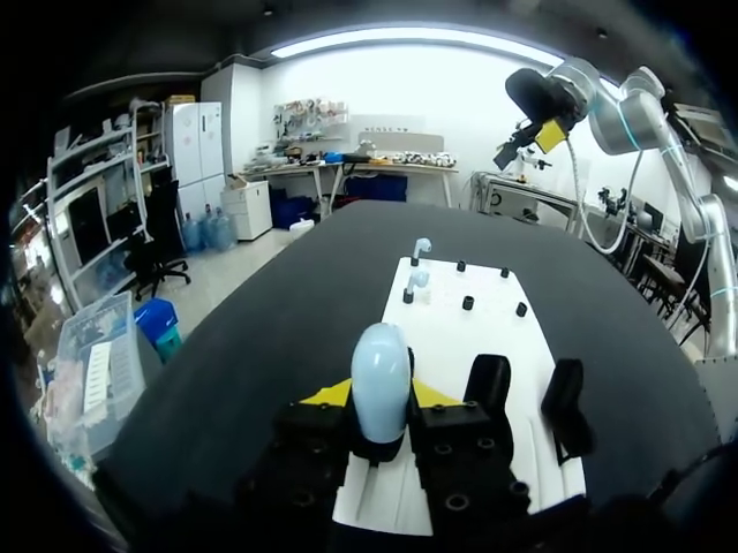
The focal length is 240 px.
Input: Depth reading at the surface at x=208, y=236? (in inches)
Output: 83.0
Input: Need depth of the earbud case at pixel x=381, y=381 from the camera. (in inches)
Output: 3.2
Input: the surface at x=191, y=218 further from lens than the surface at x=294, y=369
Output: Yes.
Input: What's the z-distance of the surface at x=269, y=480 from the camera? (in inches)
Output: 1.8
